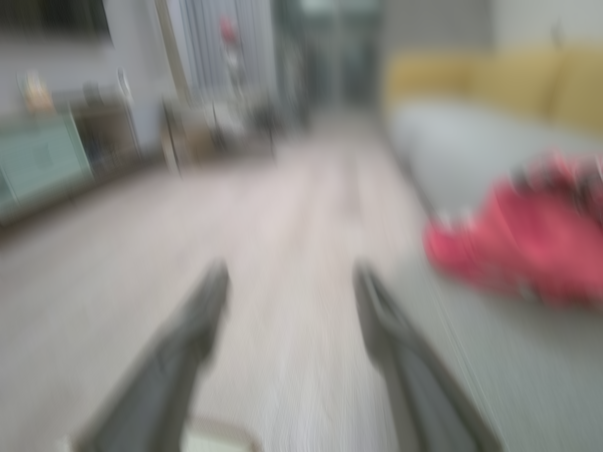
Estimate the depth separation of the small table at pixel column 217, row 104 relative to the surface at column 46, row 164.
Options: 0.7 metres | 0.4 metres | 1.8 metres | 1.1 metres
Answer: 0.7 metres
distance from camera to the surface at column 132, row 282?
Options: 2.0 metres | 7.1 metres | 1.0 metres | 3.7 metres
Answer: 1.0 metres
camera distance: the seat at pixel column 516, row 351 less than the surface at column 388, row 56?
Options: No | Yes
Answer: Yes
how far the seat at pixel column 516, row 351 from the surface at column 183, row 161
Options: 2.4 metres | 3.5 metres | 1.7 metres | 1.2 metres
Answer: 2.4 metres
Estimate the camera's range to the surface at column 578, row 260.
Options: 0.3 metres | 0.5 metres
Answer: 0.3 metres
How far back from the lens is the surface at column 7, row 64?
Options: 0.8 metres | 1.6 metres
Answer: 1.6 metres
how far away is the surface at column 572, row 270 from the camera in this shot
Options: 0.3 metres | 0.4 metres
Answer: 0.3 metres
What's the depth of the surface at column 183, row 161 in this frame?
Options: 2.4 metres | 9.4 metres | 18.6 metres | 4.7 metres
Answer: 2.4 metres
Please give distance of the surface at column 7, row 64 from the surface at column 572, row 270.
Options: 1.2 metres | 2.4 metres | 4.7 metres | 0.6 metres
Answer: 2.4 metres
